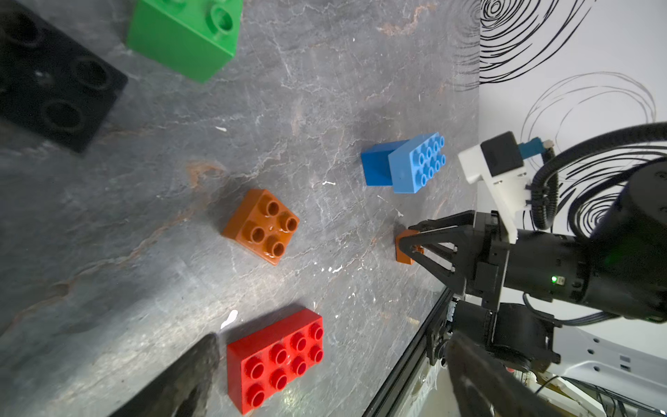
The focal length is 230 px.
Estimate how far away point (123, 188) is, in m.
0.103
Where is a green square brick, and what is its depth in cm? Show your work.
Location: (181, 32)
Endpoints: (127, 41), (237, 41)
Size in pixels = 237 - 127 = 110 px
Physical size: about 4.5 cm
Depth = focal length * physical size / size in pixels = 230 * 4.5 / 110 = 9.4 cm
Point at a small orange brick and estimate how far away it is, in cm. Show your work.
Location: (262, 225)
Endpoints: (237, 208), (290, 239)
Size in pixels = sqrt((290 - 237)^2 + (239 - 208)^2) = 61 px
Physical size: about 3.5 cm
Depth = focal length * physical size / size in pixels = 230 * 3.5 / 61 = 13.2 cm
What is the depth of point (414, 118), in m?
0.305
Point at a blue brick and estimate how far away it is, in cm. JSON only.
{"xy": [418, 160], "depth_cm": 18.2}
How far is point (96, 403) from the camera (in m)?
0.100
